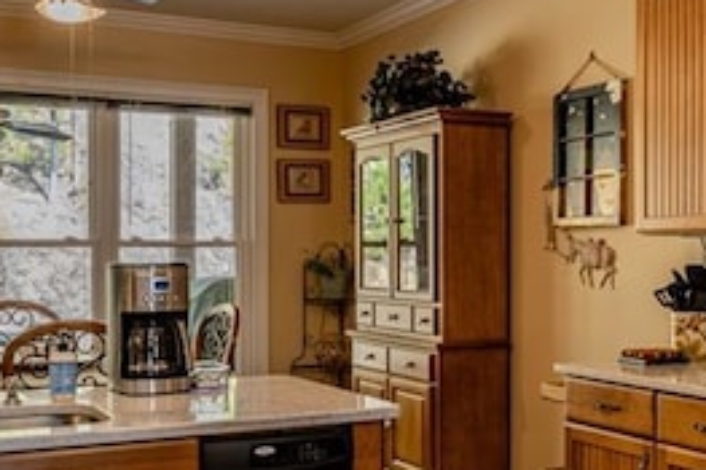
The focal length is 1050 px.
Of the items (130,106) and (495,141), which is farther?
(130,106)

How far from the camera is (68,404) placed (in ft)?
8.86

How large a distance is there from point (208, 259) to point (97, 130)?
0.99 metres

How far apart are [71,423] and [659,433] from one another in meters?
1.69

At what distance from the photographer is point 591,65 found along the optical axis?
4.47 meters

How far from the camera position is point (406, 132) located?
17.1ft

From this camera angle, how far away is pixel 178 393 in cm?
289

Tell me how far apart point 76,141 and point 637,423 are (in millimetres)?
4095

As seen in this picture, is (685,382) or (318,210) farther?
(318,210)

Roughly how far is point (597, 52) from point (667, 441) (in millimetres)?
1961

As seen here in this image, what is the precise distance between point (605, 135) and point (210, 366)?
2036 mm

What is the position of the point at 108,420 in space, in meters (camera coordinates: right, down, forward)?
(-0.56, 0.43, 2.51)

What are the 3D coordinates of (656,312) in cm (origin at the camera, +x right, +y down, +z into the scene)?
(121, 31, 407)

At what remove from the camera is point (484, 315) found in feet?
16.3

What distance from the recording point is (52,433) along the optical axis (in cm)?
234

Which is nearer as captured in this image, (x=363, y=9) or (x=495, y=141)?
(x=495, y=141)

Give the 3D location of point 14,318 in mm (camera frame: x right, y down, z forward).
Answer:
(-1857, 467, 6037)

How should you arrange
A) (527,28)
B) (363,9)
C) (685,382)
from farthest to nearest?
(363,9), (527,28), (685,382)

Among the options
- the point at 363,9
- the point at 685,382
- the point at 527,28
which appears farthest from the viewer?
the point at 363,9

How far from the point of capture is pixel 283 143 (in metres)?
6.71

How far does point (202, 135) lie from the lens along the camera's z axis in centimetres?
658

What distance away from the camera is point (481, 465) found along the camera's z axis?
4.91 metres

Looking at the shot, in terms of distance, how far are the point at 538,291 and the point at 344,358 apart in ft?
7.09
